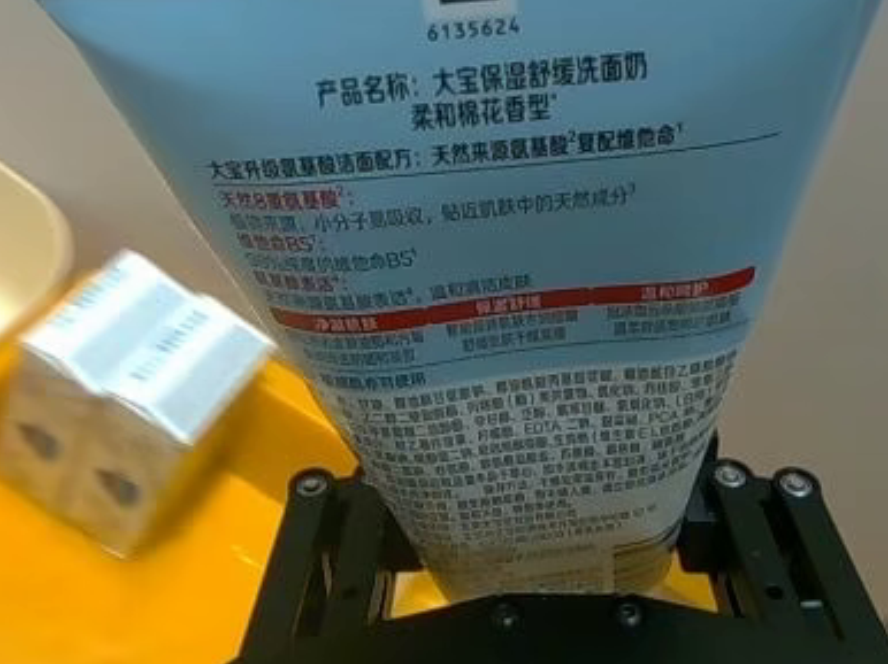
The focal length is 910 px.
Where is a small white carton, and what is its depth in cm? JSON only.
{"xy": [148, 439], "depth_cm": 32.1}
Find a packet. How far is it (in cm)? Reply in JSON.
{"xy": [479, 65], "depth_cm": 7.6}
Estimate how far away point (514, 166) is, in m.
0.083
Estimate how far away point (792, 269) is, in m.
0.286
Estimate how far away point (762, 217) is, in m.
0.091
